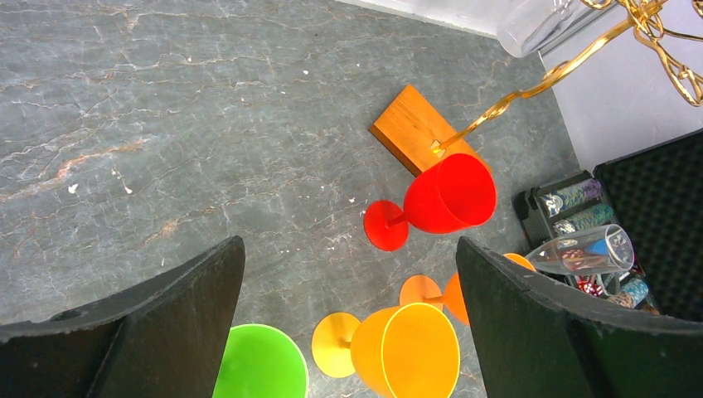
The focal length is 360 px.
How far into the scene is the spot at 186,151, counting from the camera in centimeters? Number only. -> 41.7
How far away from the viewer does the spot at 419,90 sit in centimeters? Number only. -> 63.0
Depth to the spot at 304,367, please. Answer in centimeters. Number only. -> 25.2
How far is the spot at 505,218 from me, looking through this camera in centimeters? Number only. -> 63.7
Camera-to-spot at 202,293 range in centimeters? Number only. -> 10.6
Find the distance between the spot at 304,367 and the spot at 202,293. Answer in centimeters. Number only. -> 17.2
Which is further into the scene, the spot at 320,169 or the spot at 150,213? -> spot at 320,169
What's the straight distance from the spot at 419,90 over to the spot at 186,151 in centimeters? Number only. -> 39.8
